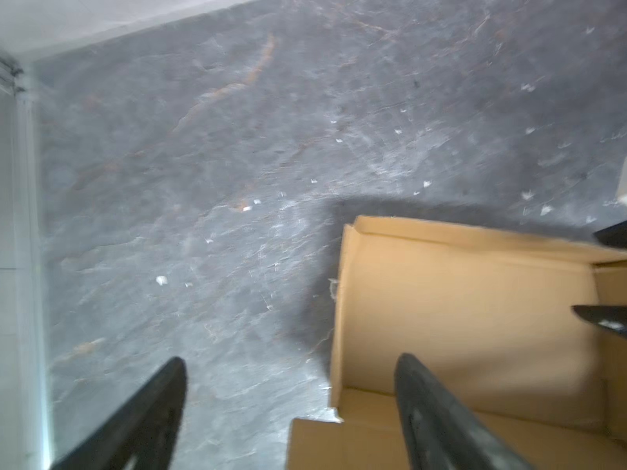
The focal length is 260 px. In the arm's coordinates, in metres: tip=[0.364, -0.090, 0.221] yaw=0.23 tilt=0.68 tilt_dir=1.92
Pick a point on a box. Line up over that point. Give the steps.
Box: at (463, 296)
Spot straight below the gripper: (306, 312)
Error right in the picture ≈ 0.171 m
Error up in the picture ≈ 0.016 m
Picture right, in the arm's axes = (cos(yaw), sin(yaw)) = (cos(0.23), sin(0.23)) = (0.974, 0.228)
Picture up, in the arm's axes = (-sin(yaw), cos(yaw)) = (-0.228, 0.974)
Move = error right × picture right + error up × picture up = 0.171 × (0.974, 0.228) + 0.016 × (-0.228, 0.974) = (0.163, 0.055) m
Target = tip + move = (0.364, -0.090) + (0.163, 0.055) = (0.527, -0.035) m
Length of the move = √(0.163² + 0.055²) = 0.172 m
Lined up already (within 0.02 m)? 0.172 ≥ 0.02, so no
